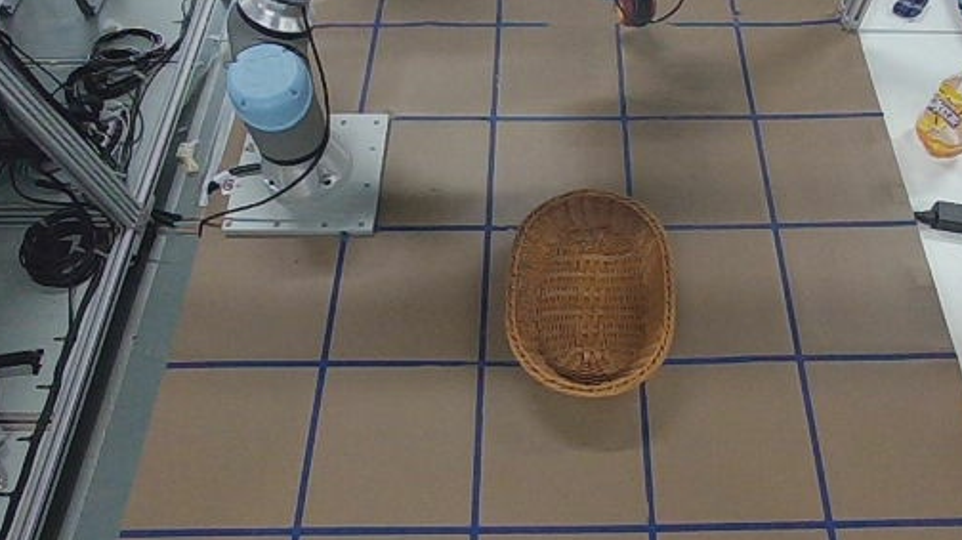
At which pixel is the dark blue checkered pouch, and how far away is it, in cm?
(911, 2), 152.0 cm
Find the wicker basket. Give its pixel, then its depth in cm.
(592, 296), 109.2 cm
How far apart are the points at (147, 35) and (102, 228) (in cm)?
76.3
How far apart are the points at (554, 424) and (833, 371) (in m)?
0.425
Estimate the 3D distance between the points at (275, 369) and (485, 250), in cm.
36.9
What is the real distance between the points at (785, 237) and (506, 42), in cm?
66.2
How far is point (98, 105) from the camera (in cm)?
210.2
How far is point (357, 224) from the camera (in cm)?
117.9
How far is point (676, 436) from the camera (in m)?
1.004
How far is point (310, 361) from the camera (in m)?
1.062
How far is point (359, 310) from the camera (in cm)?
111.1
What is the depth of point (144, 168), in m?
2.060
